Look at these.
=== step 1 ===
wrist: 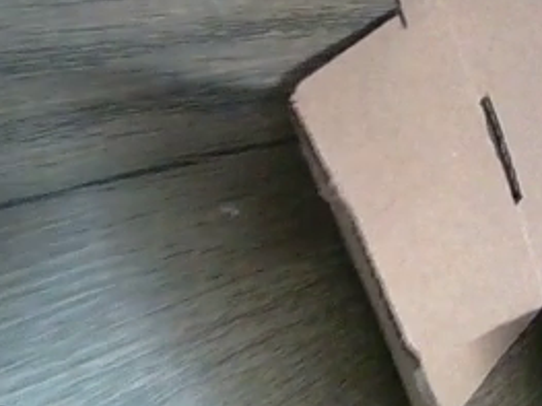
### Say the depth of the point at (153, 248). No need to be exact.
The point at (153, 248) sits about 0.14 meters away.

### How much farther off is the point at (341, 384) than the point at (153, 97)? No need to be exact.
By about 0.03 meters.

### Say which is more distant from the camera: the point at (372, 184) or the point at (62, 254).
The point at (372, 184), it's more distant.

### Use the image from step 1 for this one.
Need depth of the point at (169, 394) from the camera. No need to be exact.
0.15 meters from the camera.

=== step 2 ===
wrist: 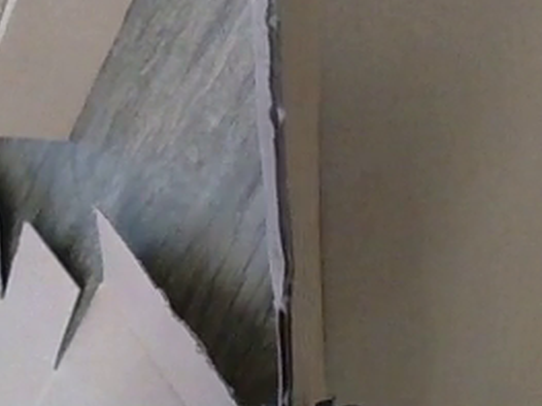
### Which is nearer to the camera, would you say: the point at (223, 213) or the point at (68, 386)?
The point at (223, 213), it seems.

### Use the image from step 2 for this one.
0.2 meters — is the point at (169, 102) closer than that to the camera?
no

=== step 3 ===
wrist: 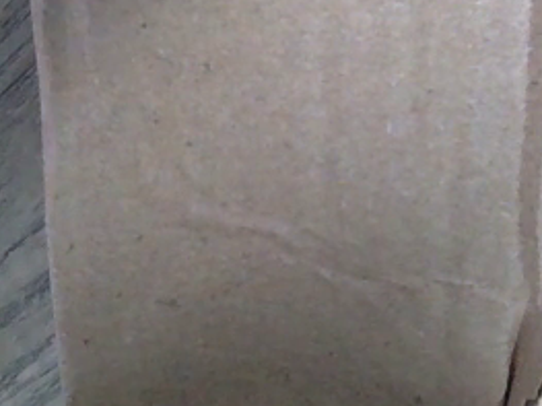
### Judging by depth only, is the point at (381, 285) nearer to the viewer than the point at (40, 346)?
yes

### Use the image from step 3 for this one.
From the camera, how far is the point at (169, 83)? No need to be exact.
The point at (169, 83) sits about 0.07 meters away.

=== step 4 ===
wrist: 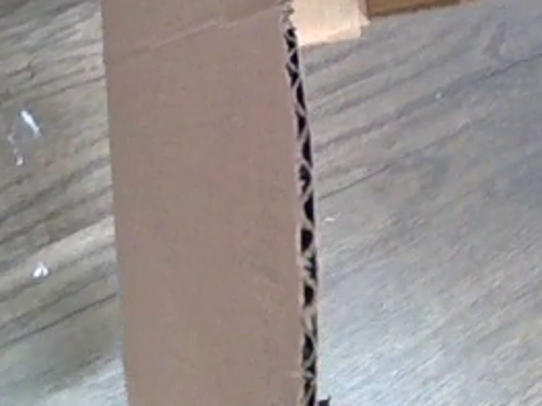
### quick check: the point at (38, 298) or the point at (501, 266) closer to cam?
The point at (38, 298).

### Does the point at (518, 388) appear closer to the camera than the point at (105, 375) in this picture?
no

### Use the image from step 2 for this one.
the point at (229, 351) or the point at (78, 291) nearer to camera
That's the point at (229, 351).

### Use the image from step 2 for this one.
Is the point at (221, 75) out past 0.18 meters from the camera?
yes

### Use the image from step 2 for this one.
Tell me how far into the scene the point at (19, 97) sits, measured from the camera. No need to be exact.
The point at (19, 97) sits about 0.40 meters away.

